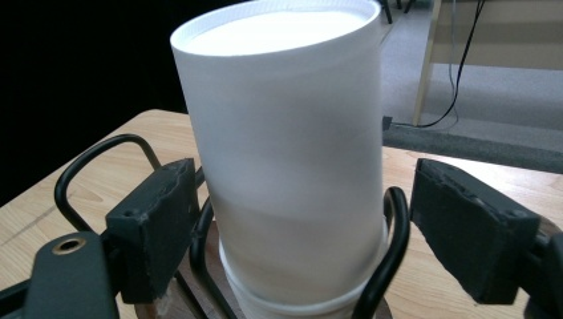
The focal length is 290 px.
Question: In terms of distance from the camera, does the surface at (462, 234) exceed the surface at (450, 140)?
1. Yes
2. No
Answer: 2

Question: Which is nearer in depth, the surface at (345, 274) or the surface at (239, 165)?
1. the surface at (345, 274)
2. the surface at (239, 165)
Answer: 2

Question: Is the surface at (201, 247) at less than 12 inches from the camera?
1. No
2. Yes
Answer: 2

Question: Depth of the surface at (458, 148) from the viewer?
1. 26.1 inches
2. 13.3 inches
3. 51.3 inches
Answer: 3

Question: Let me know the depth of the surface at (550, 120).
1. 53.6 inches
2. 6.2 inches
3. 26.1 inches
4. 12.7 inches
Answer: 1

Question: What distance is there between the surface at (201, 247) and the surface at (450, 140)?
1. 58.8 inches
2. 27.9 inches
Answer: 1

